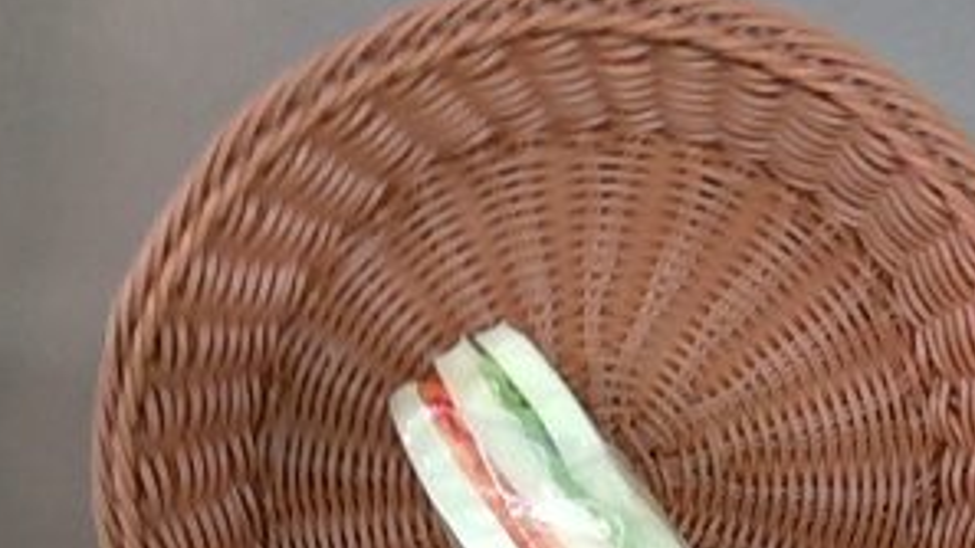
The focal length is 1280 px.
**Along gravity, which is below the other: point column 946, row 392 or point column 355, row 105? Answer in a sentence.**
The one that's lower is point column 946, row 392.

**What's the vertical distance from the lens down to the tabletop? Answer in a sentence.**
The lens's height over the tabletop is 418 mm.

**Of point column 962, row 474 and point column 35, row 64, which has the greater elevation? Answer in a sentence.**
Of point column 962, row 474 and point column 35, row 64, point column 962, row 474 is higher.

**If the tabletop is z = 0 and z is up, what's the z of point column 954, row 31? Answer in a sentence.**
Relative to the tabletop, the height of point column 954, row 31 is 0 mm.

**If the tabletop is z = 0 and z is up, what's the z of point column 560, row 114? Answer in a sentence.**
Measured up from the tabletop, point column 560, row 114 is at 17 mm.

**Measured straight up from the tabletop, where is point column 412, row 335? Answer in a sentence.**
Point column 412, row 335 is 15 mm above the tabletop.

